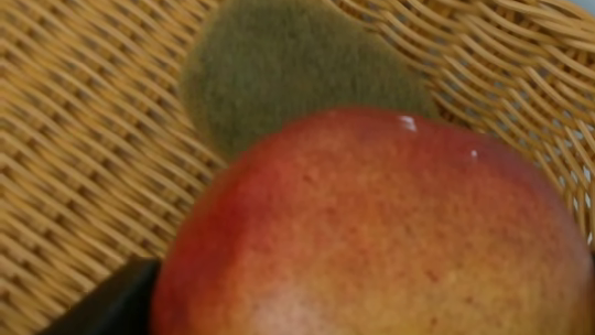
Input: What's the distance from the claw tips to the red pomegranate @ (380, 249)? Reply in plain English.
Output: About 34 mm straight-line.
